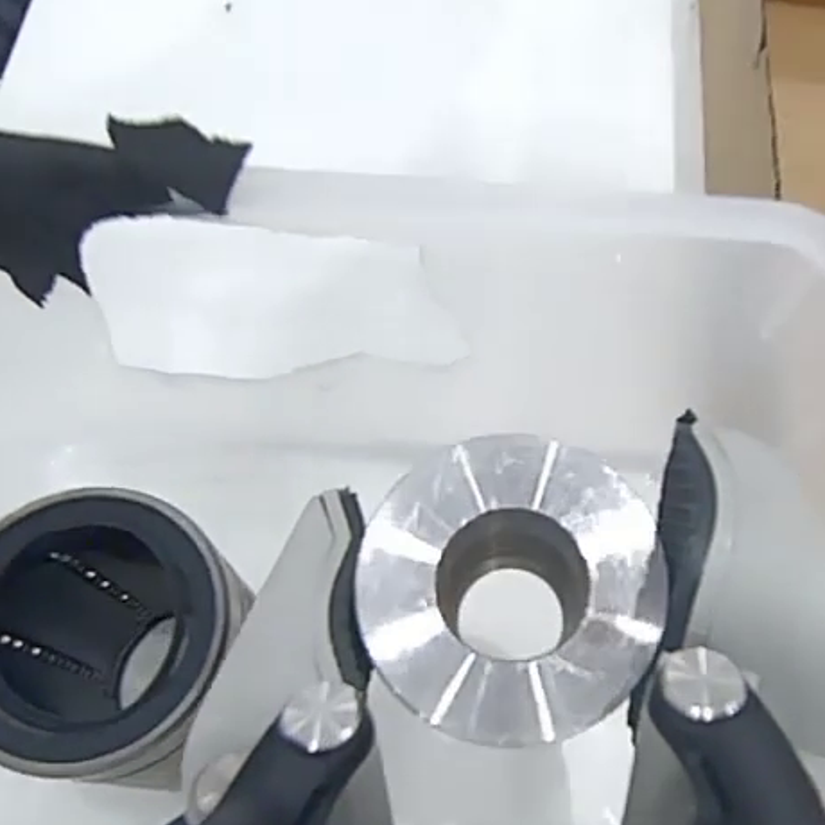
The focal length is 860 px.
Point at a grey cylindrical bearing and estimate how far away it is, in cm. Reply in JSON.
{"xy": [54, 641], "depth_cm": 17.5}
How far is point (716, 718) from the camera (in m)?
0.087
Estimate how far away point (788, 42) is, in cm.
30.3
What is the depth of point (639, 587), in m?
0.111
